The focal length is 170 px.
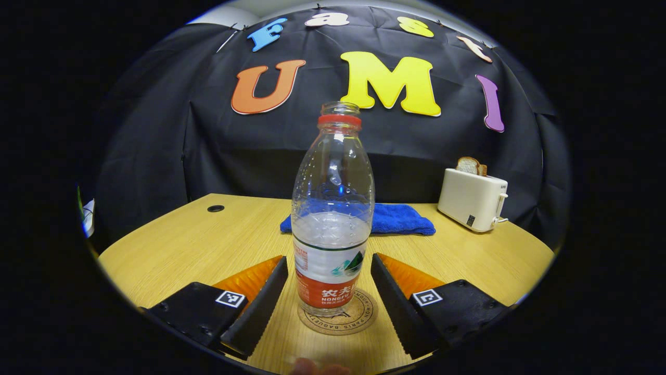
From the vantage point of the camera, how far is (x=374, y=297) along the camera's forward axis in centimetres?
15.7

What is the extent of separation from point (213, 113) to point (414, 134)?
0.721 meters

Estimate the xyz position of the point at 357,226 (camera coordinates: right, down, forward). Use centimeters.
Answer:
(1.5, 2.5, 10.0)

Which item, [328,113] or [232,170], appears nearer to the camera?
[328,113]

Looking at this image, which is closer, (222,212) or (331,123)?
(331,123)

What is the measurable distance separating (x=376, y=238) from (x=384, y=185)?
0.737 ft

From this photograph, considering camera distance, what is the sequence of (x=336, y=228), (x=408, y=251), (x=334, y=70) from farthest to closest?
(x=334, y=70)
(x=408, y=251)
(x=336, y=228)

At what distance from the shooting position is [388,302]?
85mm

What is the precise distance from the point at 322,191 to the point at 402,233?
0.948ft

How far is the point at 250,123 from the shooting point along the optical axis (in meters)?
0.459

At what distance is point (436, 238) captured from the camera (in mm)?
291

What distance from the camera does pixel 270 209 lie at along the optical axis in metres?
0.428

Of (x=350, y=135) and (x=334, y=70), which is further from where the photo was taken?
(x=334, y=70)

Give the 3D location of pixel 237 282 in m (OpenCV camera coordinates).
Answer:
(-0.067, 0.072, 0.086)

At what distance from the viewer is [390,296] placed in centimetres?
8.6

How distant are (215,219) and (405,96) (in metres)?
0.657

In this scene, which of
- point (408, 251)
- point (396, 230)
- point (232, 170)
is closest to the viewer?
point (408, 251)

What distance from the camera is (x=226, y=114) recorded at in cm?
45.6

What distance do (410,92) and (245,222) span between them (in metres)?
0.616

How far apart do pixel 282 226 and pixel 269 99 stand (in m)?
0.452

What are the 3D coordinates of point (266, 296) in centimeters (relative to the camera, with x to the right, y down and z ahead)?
(-4.3, 7.7, 8.0)

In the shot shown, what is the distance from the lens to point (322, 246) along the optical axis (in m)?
0.097

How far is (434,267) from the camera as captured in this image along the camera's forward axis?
20.0 centimetres
